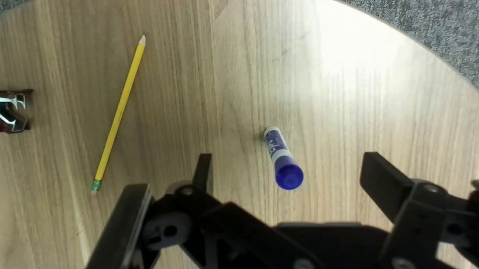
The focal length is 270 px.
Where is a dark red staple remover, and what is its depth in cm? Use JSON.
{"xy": [13, 112], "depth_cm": 29.3}
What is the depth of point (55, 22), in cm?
28.2
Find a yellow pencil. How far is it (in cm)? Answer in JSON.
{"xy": [119, 112], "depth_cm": 29.8}
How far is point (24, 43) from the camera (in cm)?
28.7
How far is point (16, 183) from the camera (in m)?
0.32
